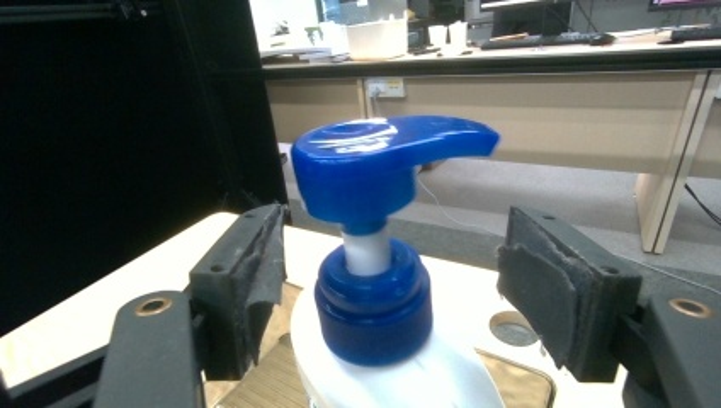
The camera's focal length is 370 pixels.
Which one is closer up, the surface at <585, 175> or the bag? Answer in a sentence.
This photo doesn't show any bag.
depth of the surface at <245, 28>
(Unit: cm) Answer in a sentence.
From the lens, the surface at <245, 28> is about 124.5 cm away.
Check if the blue collar is closer to camera than the surface at <611, 334>. Write 1 for yes and 0 for no.
0
Estimate depth: the surface at <230, 101>. (Unit: cm) Answer in a sentence.
The scene depth at the surface at <230, 101> is 139.4 cm.
